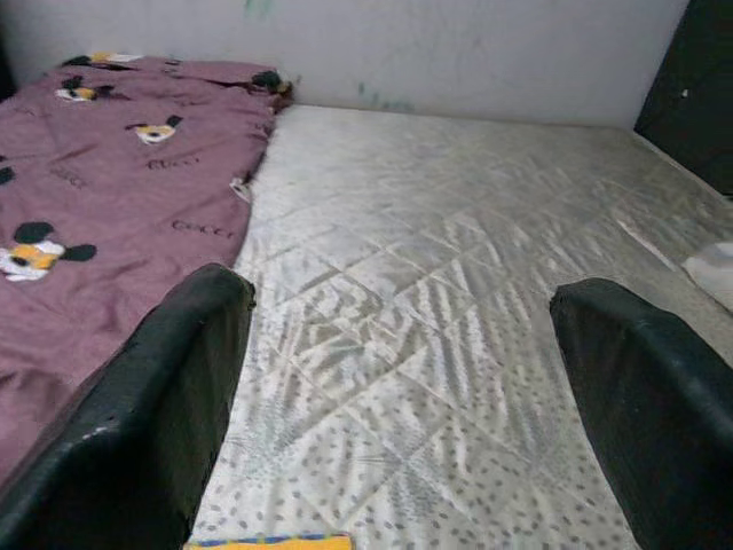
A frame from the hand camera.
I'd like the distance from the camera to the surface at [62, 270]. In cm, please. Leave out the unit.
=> 65.4
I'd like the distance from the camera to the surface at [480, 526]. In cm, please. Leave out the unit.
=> 44.5
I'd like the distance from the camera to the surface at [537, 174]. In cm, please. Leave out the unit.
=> 112.3
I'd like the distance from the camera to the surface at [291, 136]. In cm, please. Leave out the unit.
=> 115.5
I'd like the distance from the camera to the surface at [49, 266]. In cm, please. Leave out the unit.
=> 65.8
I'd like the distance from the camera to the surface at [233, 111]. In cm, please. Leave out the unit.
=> 114.0
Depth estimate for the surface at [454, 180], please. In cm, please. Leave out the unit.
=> 104.9
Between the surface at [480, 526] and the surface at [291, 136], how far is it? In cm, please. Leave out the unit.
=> 96.0
